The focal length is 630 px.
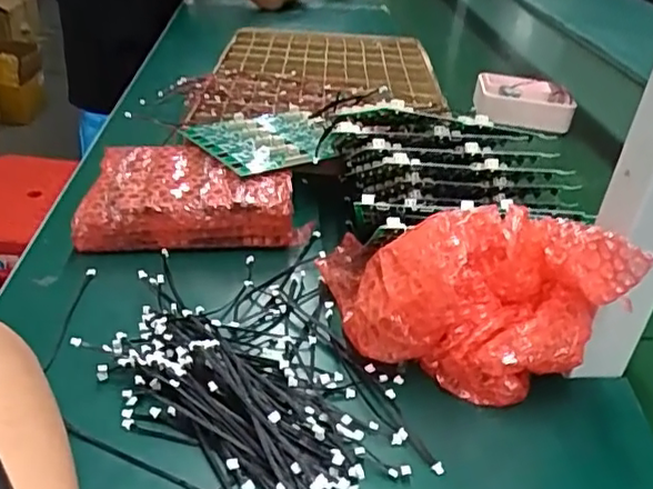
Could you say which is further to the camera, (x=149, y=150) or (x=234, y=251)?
(x=149, y=150)

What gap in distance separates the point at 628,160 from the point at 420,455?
0.694ft

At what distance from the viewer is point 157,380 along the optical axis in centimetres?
38.3

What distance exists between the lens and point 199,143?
0.597 m

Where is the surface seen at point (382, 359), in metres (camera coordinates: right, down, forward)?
(0.036, 0.074, 0.402)

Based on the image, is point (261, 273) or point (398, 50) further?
point (398, 50)

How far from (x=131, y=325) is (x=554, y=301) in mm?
277

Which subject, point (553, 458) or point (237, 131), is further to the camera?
point (237, 131)

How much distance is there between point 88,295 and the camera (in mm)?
460

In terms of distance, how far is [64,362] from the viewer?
1.286 feet

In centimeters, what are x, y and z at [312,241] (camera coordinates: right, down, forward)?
(-1.2, -0.2, 54.6)

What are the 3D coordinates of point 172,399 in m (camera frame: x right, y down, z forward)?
(-0.091, 0.092, 0.373)

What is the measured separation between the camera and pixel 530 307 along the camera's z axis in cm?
40.6

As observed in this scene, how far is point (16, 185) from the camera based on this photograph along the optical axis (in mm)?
1104

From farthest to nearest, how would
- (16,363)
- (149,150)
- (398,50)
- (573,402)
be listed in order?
(398,50)
(149,150)
(573,402)
(16,363)

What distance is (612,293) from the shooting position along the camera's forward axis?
359 millimetres

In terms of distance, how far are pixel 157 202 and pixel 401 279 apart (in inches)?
8.80

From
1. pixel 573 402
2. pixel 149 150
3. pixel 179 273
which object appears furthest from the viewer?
pixel 149 150

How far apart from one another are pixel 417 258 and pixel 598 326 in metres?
0.139

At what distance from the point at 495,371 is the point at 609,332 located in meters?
0.090

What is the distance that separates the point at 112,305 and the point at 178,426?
11.7cm

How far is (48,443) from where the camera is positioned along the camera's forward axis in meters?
0.290

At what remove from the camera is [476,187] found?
476mm
